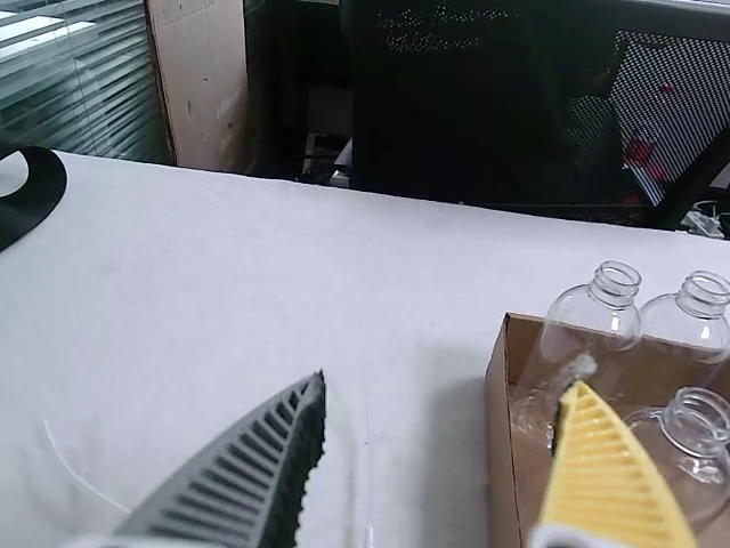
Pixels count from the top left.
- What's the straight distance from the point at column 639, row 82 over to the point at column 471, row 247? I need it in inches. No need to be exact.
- 12 inches
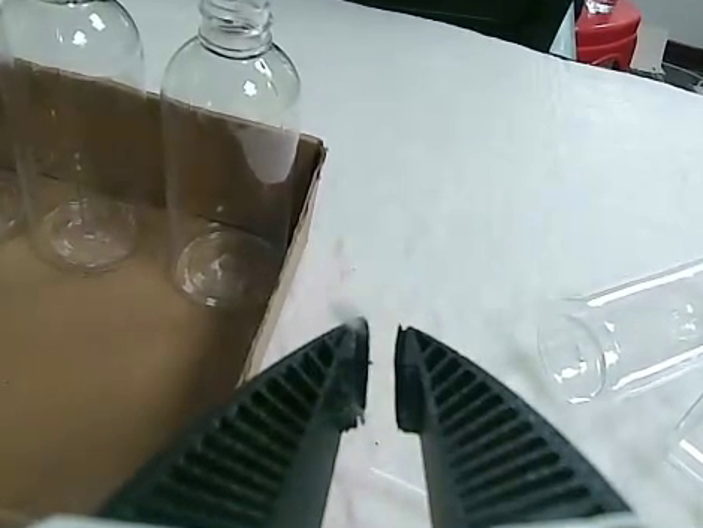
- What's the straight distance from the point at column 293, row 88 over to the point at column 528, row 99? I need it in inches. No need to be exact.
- 8 inches
